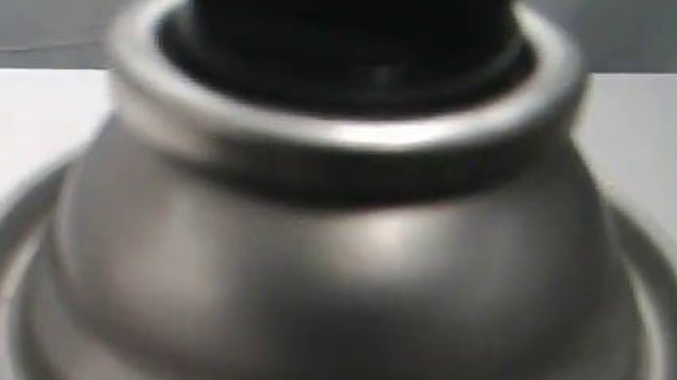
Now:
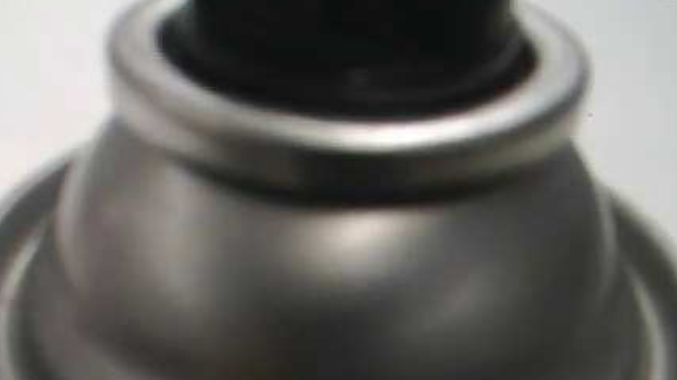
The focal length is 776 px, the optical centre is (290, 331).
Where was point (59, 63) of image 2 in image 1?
out of view
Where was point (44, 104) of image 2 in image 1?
out of view
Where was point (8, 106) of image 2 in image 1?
out of view
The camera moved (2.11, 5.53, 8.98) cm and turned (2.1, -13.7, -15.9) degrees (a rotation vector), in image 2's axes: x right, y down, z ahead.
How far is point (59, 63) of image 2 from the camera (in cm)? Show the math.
Match in image 1: out of view, so can't triangulate
Depth ≈ 34.4 cm
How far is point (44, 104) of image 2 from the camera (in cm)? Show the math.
Match in image 1: out of view, so can't triangulate
Depth ≈ 32.2 cm
